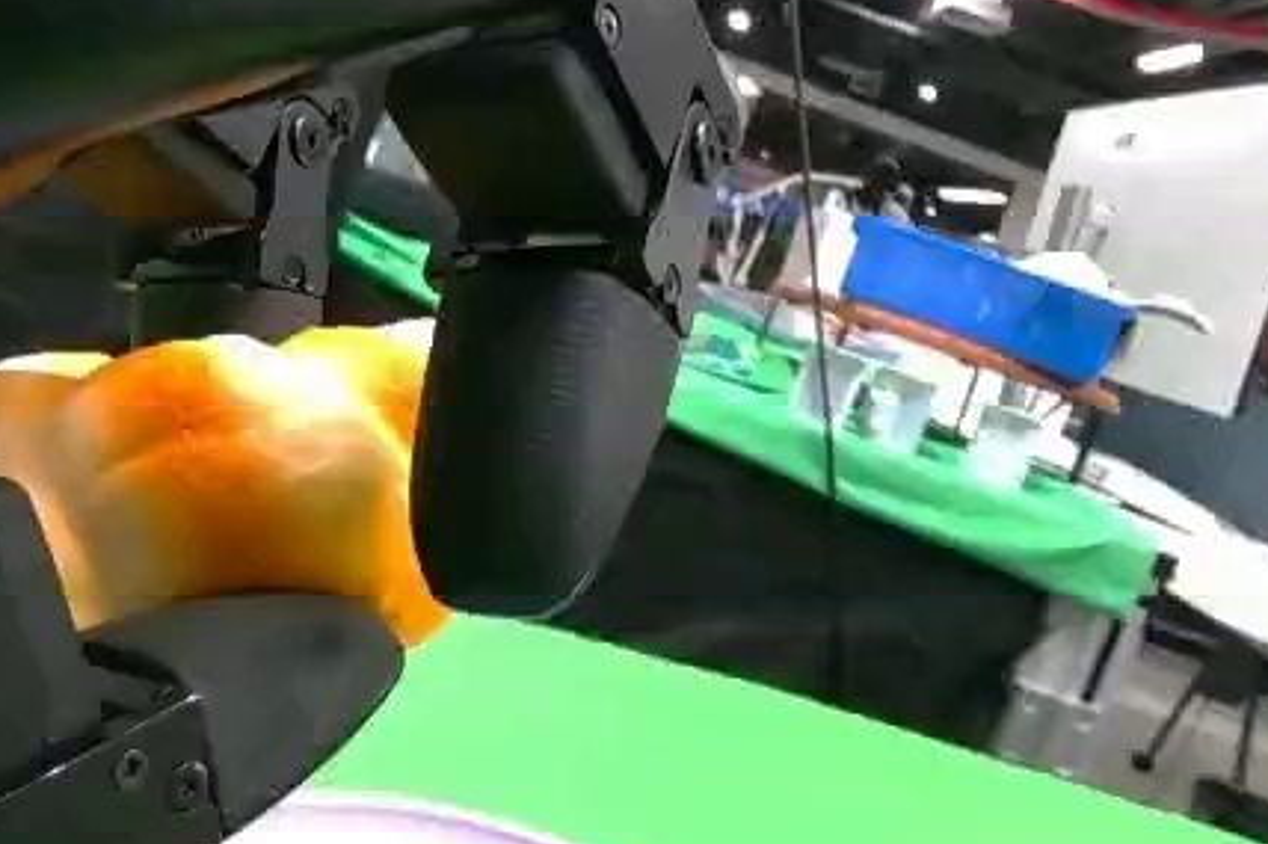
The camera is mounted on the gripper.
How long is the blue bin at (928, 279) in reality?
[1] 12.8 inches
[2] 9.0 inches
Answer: 2
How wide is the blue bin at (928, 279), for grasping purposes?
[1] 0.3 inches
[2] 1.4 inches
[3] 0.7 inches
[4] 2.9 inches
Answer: 4
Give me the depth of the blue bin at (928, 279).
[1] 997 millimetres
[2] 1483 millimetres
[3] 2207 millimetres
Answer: 1
